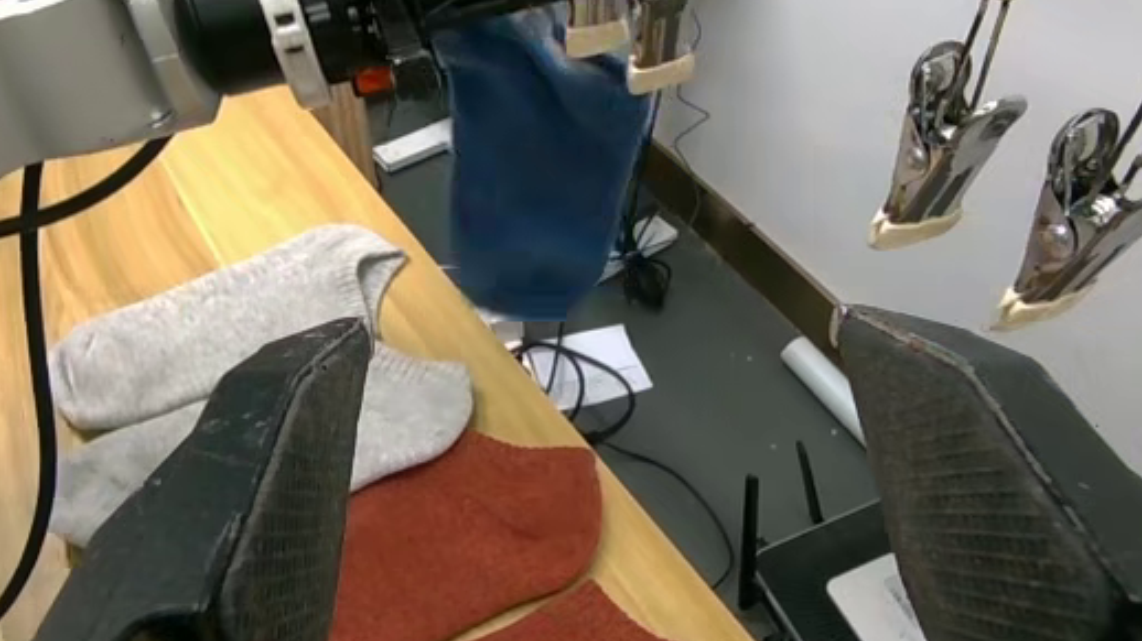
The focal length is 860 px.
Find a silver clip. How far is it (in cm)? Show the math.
Location: (1087, 223)
Endpoints: (1052, 147), (1134, 242)
Apparent span = sqrt((1134 - 1052)^2 + (242 - 147)^2) = 125 px
True span: about 2.3 cm
Depth = focal length * true span / apparent span = 860 * 2.3 / 125 = 15.8 cm
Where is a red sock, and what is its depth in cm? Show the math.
Location: (483, 527)
Endpoints: (406, 472), (479, 623)
Apparent span = sqrt((479 - 406)^2 + (623 - 472)^2) = 168 px
True span: about 7.0 cm
Depth = focal length * true span / apparent span = 860 * 7.0 / 168 = 35.8 cm
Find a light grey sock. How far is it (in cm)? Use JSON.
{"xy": [157, 355], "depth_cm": 40.7}
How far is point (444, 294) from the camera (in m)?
0.452
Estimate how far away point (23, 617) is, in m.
0.326
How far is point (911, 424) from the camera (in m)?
0.088
